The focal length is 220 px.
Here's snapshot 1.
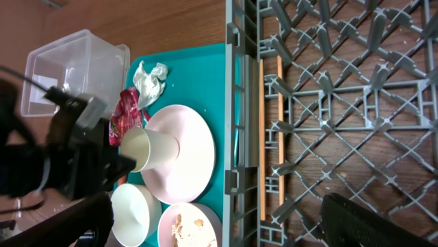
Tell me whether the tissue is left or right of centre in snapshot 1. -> left
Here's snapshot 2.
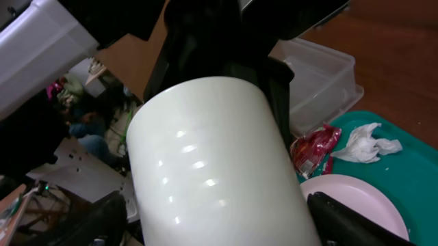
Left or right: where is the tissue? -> right
